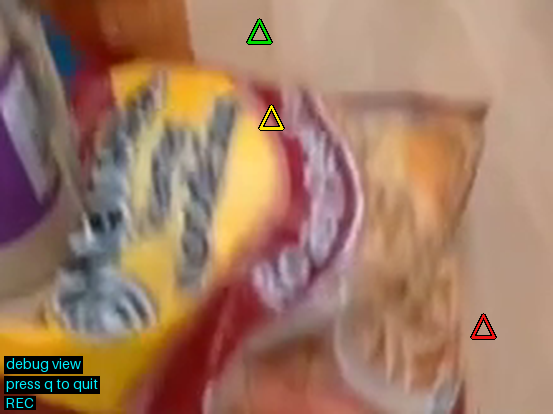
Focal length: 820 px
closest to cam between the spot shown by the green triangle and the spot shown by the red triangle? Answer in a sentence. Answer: Out of the spot shown by the green triangle and the spot shown by the red triangle, closest to the camera is the spot shown by the red triangle.
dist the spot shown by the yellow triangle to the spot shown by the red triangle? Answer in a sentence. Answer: The spot shown by the yellow triangle and the spot shown by the red triangle sit about 8.4 centimetres from each other.
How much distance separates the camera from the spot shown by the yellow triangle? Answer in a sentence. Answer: Looking through the camera, the spot shown by the yellow triangle is about 20.1 centimetres away.
